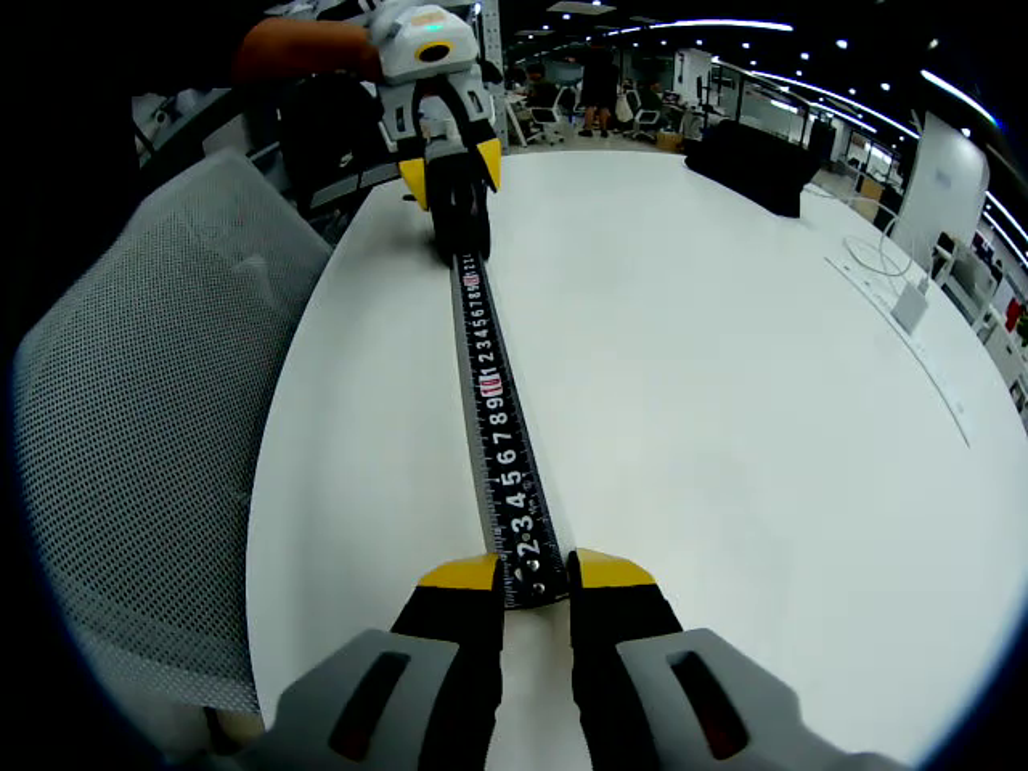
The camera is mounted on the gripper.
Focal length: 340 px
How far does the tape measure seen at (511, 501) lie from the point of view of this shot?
0.132 m
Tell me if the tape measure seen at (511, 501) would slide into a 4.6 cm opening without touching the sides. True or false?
true
